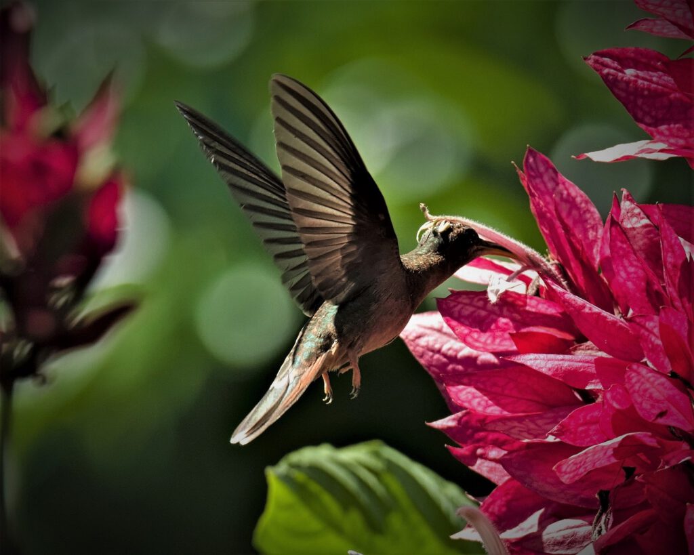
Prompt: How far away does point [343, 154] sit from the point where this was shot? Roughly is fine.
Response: 29 centimetres

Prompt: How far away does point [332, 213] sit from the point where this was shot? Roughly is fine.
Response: 31 centimetres

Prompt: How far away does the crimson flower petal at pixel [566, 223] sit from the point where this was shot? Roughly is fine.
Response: 28 centimetres

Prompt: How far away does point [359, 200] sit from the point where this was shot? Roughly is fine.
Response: 31 centimetres

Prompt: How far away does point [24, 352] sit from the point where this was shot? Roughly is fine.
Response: 34 centimetres

